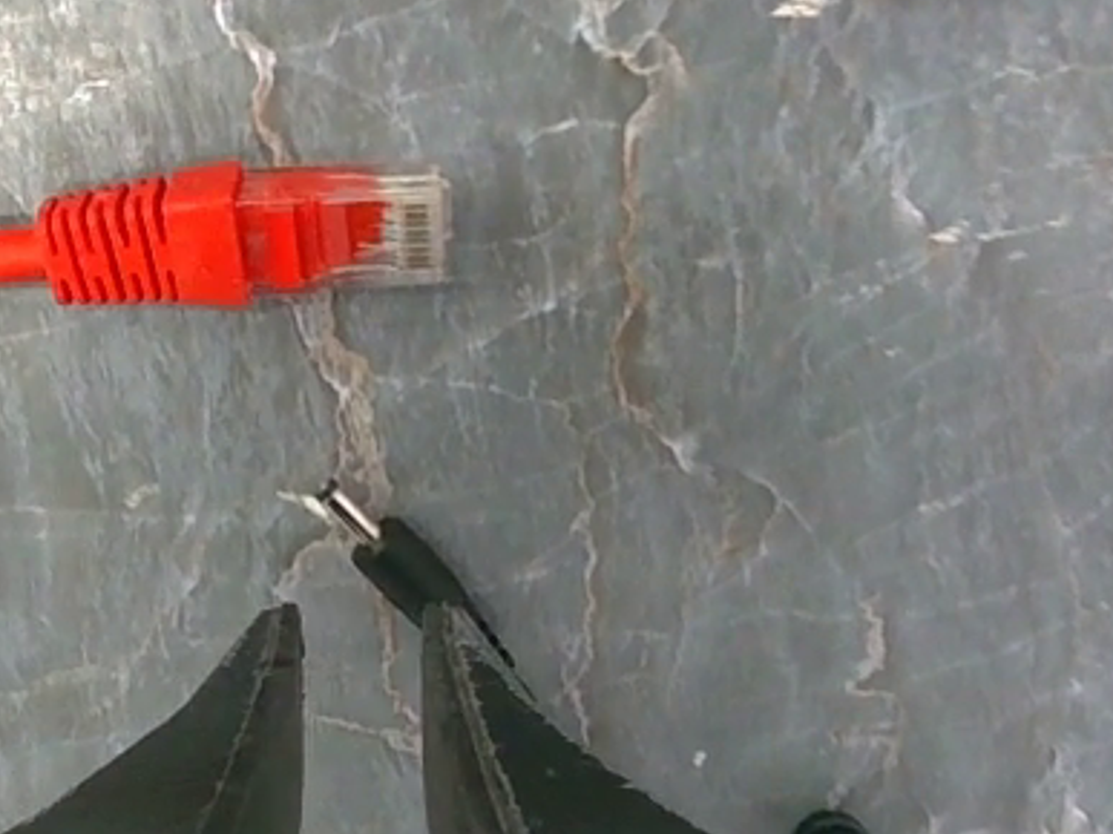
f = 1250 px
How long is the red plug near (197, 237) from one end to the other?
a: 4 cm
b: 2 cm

a

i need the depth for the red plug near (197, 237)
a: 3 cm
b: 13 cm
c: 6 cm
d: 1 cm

b

